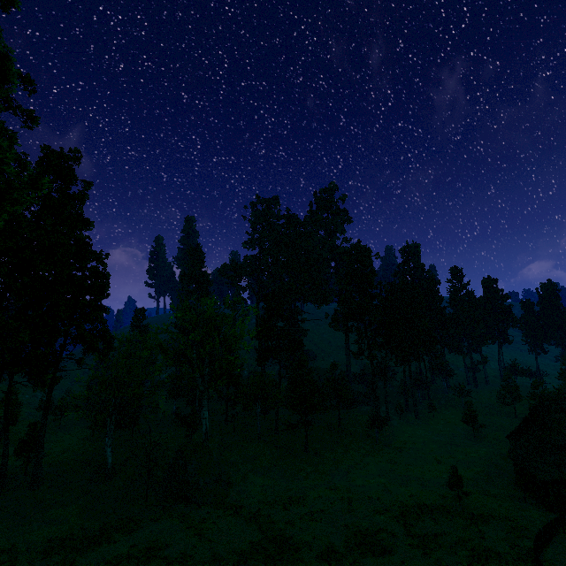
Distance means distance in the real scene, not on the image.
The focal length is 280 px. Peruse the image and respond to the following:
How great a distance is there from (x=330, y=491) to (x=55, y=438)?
50.0 meters

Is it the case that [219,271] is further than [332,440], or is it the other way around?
[219,271]

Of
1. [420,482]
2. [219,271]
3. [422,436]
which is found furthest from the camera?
[219,271]

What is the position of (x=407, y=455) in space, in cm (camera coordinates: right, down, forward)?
(1869, 2600, 4256)

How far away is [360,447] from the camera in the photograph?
147 feet

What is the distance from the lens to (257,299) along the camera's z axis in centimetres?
6981

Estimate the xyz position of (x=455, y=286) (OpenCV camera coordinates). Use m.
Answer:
(47.96, 1.10, 78.50)

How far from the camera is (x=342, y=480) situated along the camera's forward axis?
116 feet

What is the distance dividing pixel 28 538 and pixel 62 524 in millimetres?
2556

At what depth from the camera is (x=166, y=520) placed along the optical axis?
1064 inches

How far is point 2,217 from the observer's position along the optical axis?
1291 cm

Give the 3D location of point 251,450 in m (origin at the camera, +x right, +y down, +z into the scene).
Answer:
(-4.56, 24.32, 41.06)

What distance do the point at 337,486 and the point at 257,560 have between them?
50.2ft

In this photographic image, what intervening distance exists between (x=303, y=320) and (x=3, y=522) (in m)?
55.5

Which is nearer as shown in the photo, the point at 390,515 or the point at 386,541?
the point at 386,541

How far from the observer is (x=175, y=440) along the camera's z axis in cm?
4441

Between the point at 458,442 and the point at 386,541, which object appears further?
the point at 458,442

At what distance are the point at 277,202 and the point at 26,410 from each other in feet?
261

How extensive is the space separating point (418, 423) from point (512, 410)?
932 inches

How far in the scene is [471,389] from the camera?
73.8m

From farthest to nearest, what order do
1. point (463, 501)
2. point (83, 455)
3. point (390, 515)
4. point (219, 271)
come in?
point (219, 271), point (83, 455), point (463, 501), point (390, 515)

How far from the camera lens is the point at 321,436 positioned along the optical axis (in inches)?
1892

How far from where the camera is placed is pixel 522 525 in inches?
998
